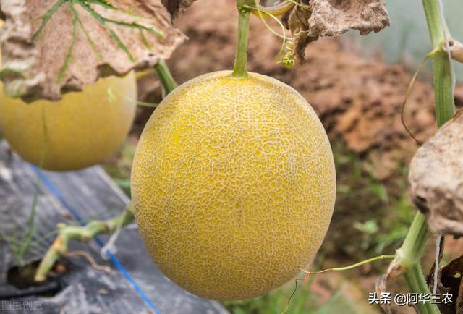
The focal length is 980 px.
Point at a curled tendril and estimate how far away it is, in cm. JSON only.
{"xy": [288, 56], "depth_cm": 71.2}
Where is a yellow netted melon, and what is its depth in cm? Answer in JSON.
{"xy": [234, 186], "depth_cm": 69.4}
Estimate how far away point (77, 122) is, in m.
0.990
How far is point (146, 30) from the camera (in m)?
0.703
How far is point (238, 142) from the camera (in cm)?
69.9
